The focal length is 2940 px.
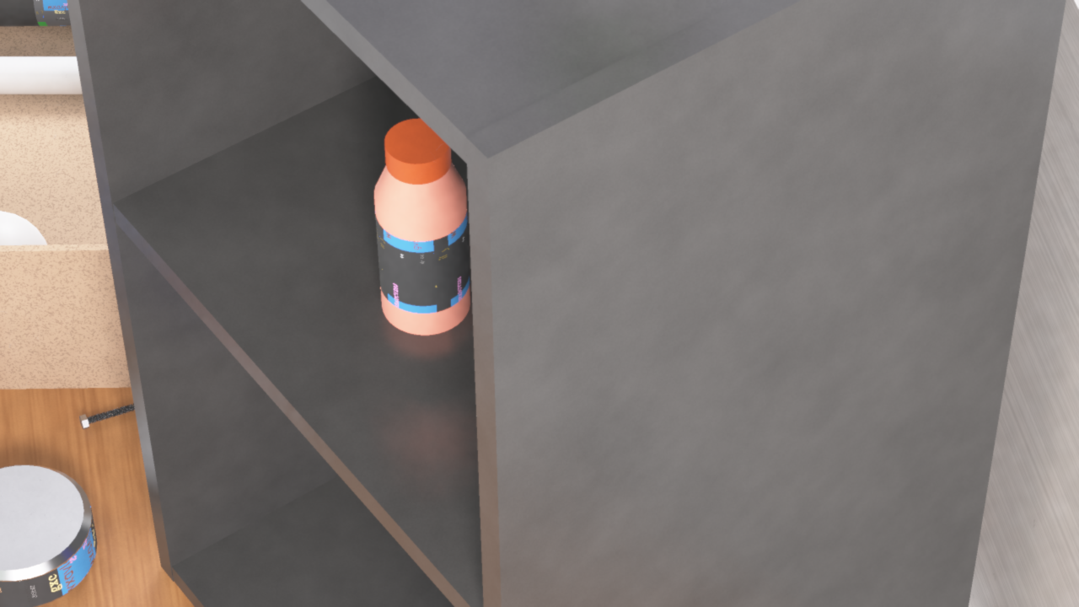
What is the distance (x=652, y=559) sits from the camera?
1.311m

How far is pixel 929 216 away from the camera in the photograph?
127.6 cm

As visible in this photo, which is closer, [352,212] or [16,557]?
[352,212]

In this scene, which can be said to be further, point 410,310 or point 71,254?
point 71,254

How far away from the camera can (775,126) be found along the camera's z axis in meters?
1.162

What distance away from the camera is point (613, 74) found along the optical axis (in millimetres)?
1093

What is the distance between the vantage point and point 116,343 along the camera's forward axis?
1761mm

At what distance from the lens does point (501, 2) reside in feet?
3.681

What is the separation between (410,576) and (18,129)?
46.9cm

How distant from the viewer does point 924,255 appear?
129.3 cm

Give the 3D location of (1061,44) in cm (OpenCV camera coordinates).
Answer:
(24.7, -12.3, 139.4)

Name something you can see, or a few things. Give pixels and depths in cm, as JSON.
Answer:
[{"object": "bolt", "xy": [104, 416], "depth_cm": 176.8}]

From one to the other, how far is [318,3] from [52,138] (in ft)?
2.751

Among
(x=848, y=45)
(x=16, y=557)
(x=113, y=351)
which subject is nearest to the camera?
(x=848, y=45)

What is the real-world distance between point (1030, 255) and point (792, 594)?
223 millimetres

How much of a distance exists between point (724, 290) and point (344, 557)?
1.731ft

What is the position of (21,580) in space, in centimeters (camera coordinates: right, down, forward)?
(-29.1, 15.5, 165.2)

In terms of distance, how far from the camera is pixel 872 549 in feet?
4.707
